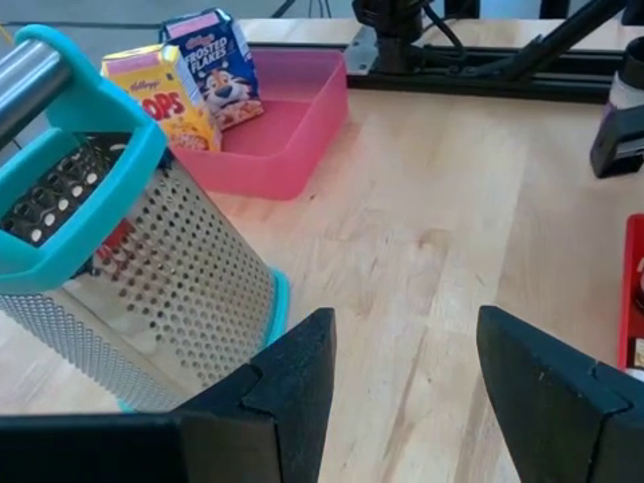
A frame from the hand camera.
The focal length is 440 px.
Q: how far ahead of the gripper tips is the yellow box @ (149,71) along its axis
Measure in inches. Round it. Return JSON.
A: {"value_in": 15}
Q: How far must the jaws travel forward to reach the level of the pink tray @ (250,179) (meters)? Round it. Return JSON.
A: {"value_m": 0.34}
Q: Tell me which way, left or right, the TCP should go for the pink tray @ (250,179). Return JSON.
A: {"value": "left"}
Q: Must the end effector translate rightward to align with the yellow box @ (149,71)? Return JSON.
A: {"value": false}
